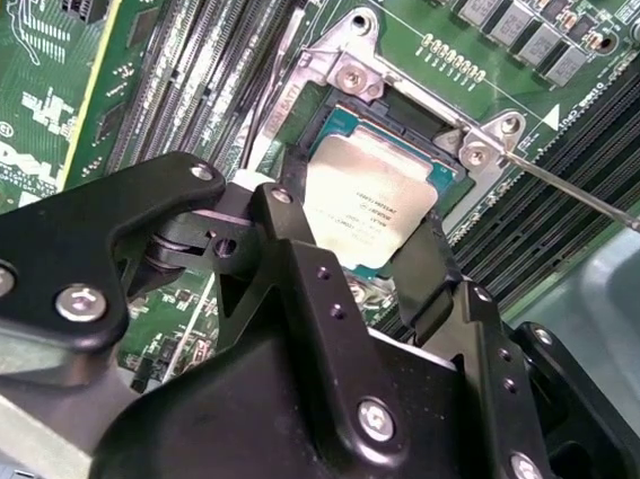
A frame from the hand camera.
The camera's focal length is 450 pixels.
Query: Give me the range from the camera to pixel <103, 169>.
Result: 145 millimetres
Query: Estimate depth: pixel <578, 449>.
Result: 94 millimetres
Query: Estimate the camera's range to pixel <138, 101>.
Result: 136 millimetres
Query: Straight-line distance, pixel <578, 449> to pixel <622, 251>?
Result: 95 millimetres
Query: camera to pixel <413, 118> distance pls
Result: 137 millimetres
Query: Which is more close to camera, pixel <313, 74> or pixel <622, 251>?
Result: Pixel <313, 74>
